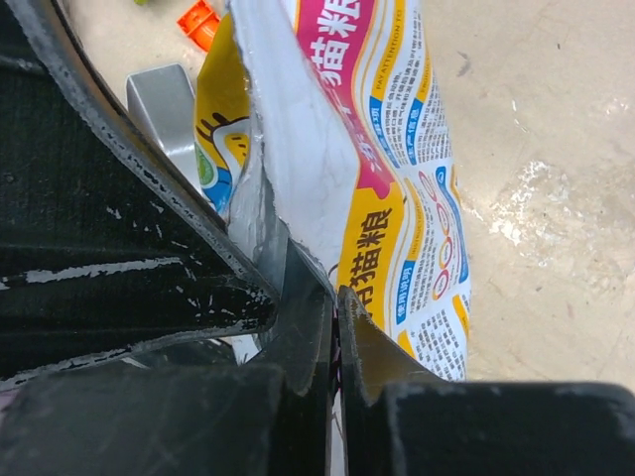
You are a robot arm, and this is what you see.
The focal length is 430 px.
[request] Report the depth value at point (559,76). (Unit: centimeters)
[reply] 35.4 centimeters
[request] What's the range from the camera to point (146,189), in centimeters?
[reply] 9.0 centimeters
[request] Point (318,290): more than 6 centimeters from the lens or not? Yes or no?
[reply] Yes
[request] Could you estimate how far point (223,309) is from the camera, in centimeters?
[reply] 11.5 centimeters
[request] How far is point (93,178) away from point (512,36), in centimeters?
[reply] 37.6 centimeters
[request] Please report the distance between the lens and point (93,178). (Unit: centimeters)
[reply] 8.5 centimeters
